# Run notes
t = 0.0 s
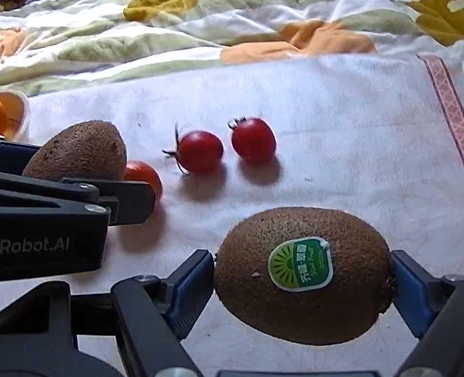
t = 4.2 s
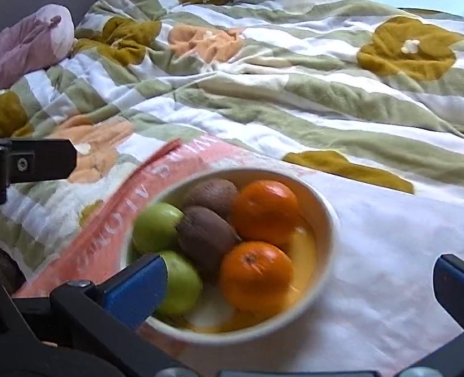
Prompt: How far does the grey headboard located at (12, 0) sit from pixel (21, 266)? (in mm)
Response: I get 839 millimetres.

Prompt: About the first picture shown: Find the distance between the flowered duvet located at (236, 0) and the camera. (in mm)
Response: Around 831 millimetres.

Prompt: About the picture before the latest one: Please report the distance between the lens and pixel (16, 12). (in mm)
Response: I'd say 1265 millimetres.

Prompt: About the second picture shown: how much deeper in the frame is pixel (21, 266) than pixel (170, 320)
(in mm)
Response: That's about 523 millimetres.

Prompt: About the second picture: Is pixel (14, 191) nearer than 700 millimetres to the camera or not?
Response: No

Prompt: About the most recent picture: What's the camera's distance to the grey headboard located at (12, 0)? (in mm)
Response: Maybe 1113 millimetres.

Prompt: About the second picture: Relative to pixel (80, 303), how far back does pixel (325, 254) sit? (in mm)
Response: About 257 millimetres.

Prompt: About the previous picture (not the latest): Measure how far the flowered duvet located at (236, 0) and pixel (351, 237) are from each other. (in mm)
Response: Somewhere around 824 millimetres.

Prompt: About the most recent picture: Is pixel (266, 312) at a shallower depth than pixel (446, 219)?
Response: Yes

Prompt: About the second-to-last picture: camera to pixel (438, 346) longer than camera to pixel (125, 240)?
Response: No

